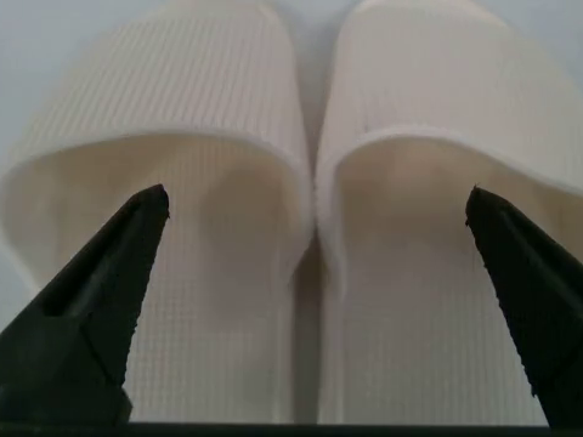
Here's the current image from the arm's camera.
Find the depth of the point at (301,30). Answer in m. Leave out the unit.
0.233
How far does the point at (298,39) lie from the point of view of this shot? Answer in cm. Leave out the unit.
23.3
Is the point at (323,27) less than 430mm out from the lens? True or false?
true
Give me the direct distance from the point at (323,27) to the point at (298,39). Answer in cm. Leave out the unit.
1.6
